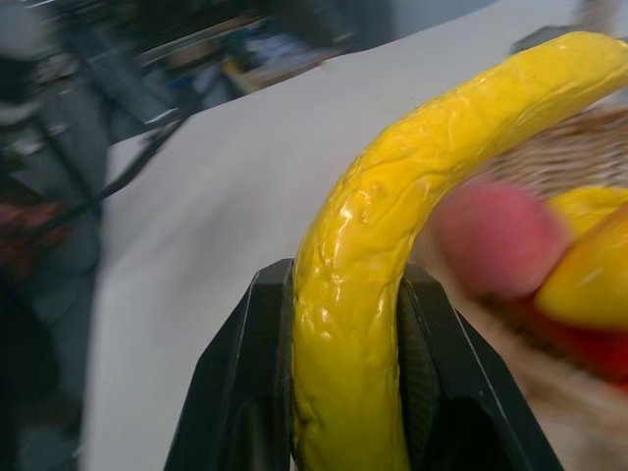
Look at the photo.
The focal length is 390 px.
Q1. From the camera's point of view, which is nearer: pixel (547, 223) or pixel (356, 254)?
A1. pixel (356, 254)

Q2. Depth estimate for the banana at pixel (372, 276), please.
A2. 6.9 cm

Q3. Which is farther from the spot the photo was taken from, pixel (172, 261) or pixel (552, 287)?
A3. pixel (172, 261)

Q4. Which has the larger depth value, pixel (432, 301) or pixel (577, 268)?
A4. pixel (577, 268)

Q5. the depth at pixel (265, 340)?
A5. 6.2 cm

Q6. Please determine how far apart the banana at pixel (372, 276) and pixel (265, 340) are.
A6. 2.2 cm

